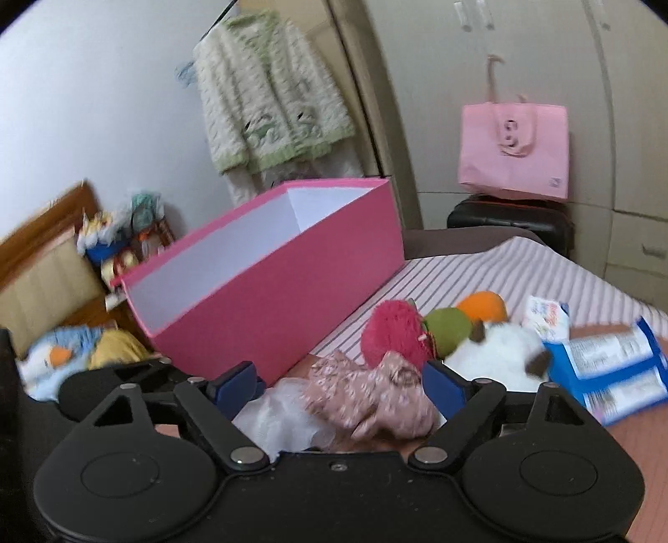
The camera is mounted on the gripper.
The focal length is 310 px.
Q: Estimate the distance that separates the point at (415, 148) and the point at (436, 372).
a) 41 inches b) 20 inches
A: a) 41 inches
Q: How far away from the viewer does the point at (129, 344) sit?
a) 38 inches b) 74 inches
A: a) 38 inches
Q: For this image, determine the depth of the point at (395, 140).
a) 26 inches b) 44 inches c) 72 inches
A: b) 44 inches
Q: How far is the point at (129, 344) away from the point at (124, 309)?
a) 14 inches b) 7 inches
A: b) 7 inches
